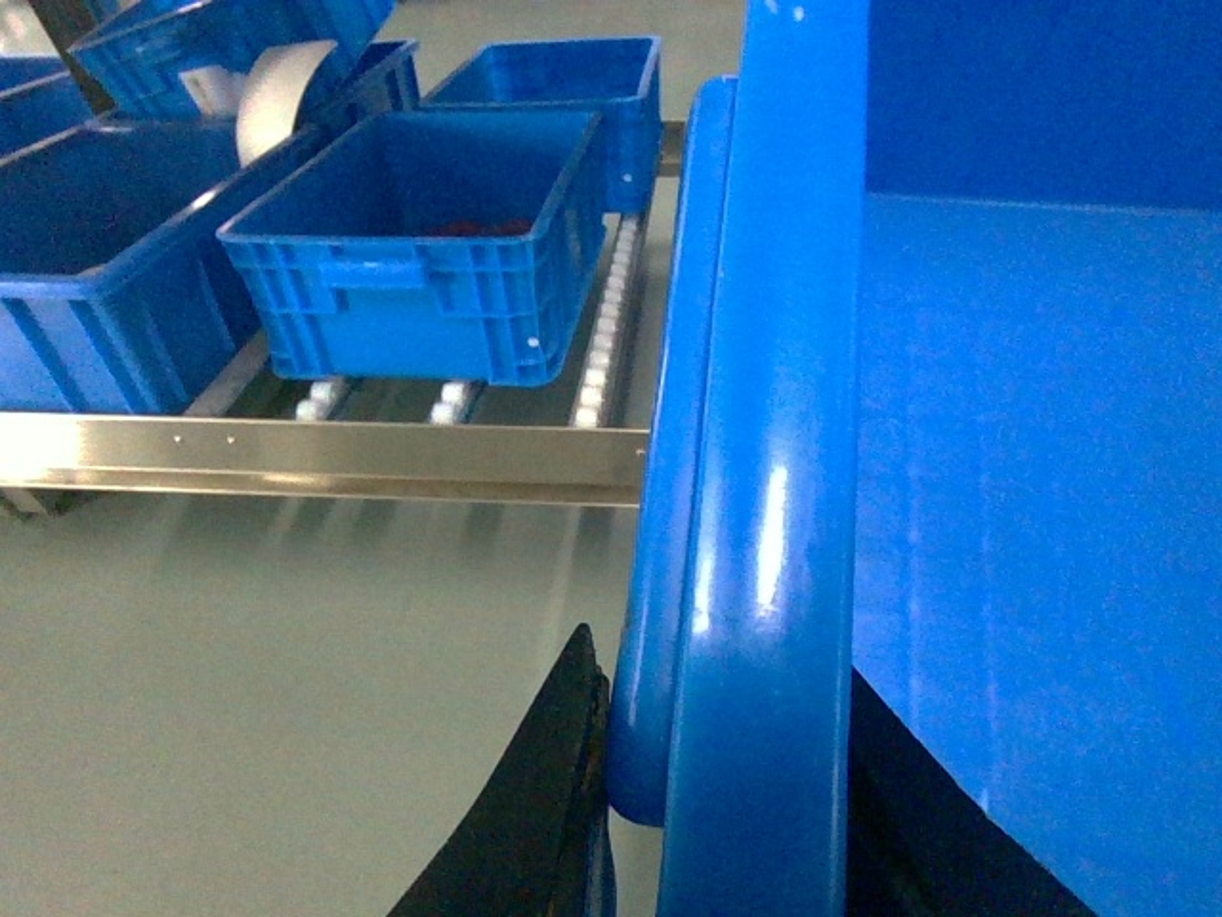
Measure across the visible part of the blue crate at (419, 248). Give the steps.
Real size ~ 40.6 cm
Endpoints: (228, 248), (598, 248)
Size in pixels = 598 - 228 = 370 px
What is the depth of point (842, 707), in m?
0.07
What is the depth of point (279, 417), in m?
0.78
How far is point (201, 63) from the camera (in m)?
1.03
